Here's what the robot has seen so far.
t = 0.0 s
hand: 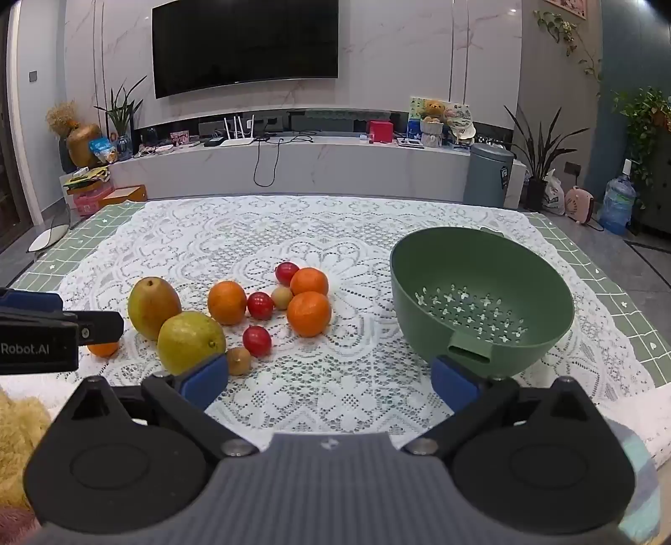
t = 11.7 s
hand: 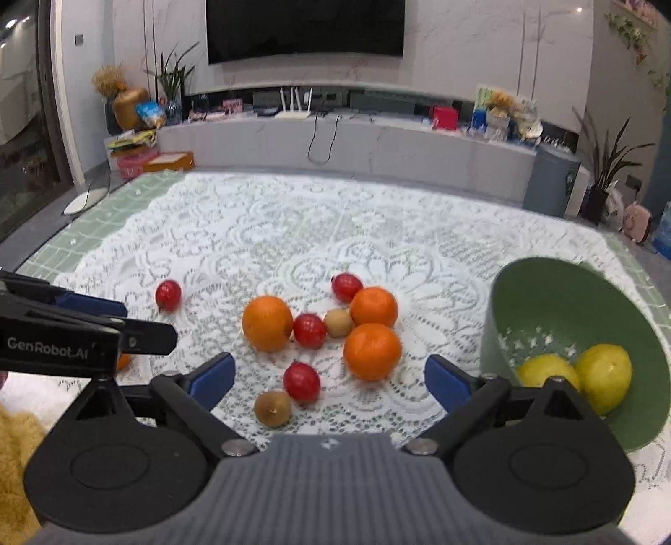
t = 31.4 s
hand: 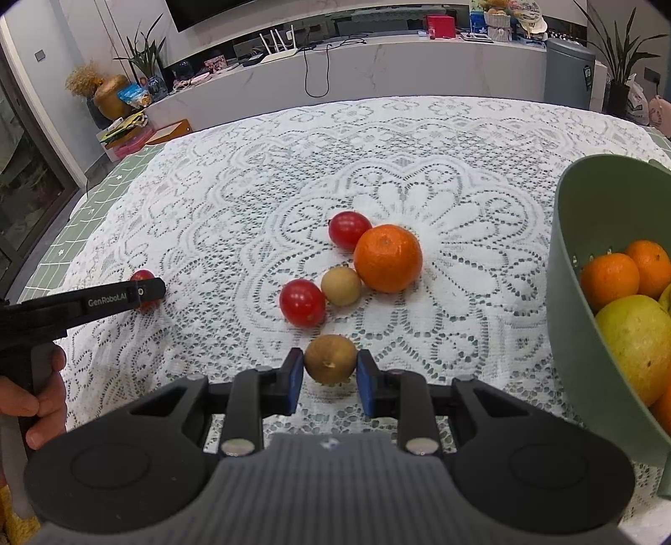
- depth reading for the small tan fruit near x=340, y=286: 19cm
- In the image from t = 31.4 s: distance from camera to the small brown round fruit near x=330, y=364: 13cm
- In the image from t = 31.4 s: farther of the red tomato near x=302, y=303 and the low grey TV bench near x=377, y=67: the low grey TV bench
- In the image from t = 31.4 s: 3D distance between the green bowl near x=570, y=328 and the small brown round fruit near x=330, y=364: 11cm
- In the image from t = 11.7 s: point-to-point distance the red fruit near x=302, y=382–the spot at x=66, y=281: 39cm
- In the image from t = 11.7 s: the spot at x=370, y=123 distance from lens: 153cm
